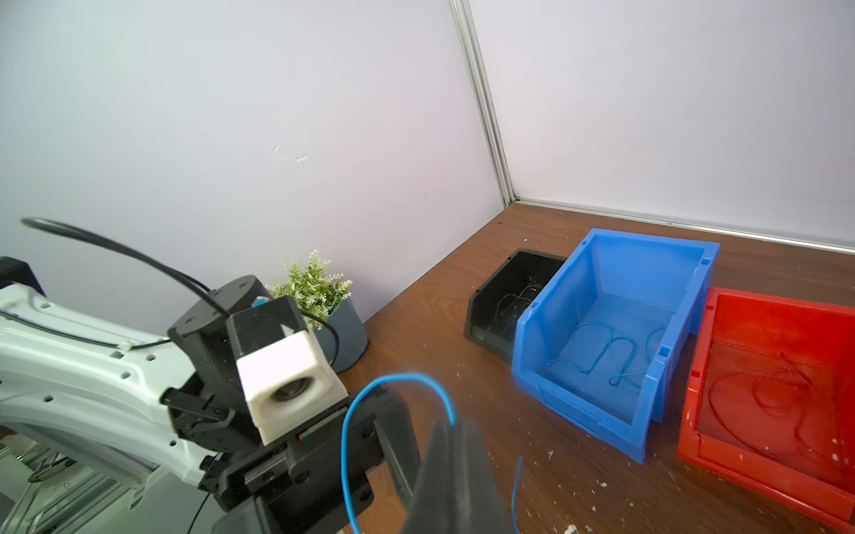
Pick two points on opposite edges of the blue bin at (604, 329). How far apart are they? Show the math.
Physical span ~ 25.2 cm
Edge pixels: (569, 419), (646, 235)
Span in pixels = sqrt((646 - 569)**2 + (419 - 235)**2) = 199 px
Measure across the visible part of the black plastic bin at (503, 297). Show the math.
Physical span ~ 18.7 cm
Edge pixels: (481, 346), (533, 250)
Span in pixels = sqrt((533 - 481)**2 + (346 - 250)**2) = 109 px
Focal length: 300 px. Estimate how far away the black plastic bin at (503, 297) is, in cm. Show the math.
Distance from the camera = focal length * physical span / span in pixels = 300 * 18.7 / 109 = 51.5 cm
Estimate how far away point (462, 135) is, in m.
0.774
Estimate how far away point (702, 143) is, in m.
0.491
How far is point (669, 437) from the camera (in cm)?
33.0
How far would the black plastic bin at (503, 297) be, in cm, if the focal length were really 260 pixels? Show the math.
Distance from the camera = focal length * physical span / span in pixels = 260 * 18.7 / 109 = 44.6 cm
